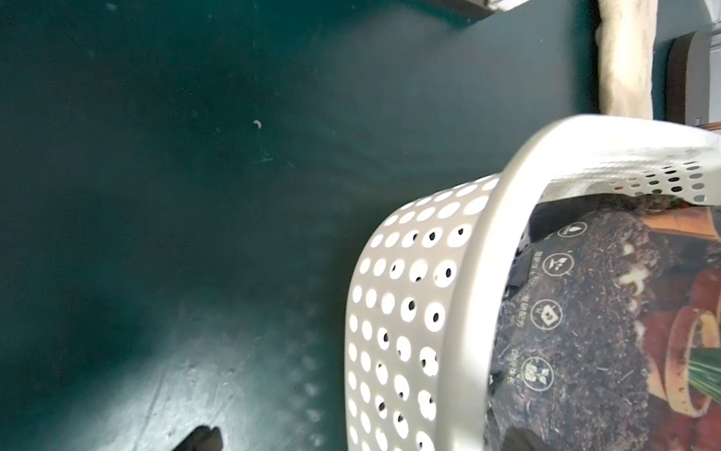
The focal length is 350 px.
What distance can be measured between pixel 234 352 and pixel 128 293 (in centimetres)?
4.0

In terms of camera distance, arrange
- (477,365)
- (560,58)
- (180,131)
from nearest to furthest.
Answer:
(477,365) → (180,131) → (560,58)

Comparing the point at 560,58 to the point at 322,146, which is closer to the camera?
the point at 322,146

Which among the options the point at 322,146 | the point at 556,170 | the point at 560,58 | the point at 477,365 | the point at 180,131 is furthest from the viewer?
the point at 560,58

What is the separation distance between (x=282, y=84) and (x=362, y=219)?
6.2 cm

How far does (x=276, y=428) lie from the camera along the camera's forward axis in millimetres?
138

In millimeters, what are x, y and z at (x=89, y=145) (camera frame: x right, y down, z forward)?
(-79, -21, 104)

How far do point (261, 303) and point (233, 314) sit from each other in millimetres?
11

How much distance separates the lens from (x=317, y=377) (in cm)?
14.9

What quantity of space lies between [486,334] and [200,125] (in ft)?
0.354

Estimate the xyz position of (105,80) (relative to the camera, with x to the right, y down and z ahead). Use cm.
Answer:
(-7.5, -3.9, 10.6)

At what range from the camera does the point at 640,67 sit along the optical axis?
31.0 centimetres

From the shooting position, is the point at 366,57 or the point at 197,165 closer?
the point at 197,165

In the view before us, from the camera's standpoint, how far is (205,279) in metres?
0.122

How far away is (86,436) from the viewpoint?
0.103 m

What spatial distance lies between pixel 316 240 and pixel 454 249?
6.4cm

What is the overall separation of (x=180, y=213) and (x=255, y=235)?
1.03 inches

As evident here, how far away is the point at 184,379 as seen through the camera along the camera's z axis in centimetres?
11.8

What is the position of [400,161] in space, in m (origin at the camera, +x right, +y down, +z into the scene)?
(0.020, -0.029, 0.175)

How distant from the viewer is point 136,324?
110 mm

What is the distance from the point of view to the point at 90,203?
10.3 cm

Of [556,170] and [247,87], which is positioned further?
[247,87]

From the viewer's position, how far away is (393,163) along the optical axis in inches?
6.78
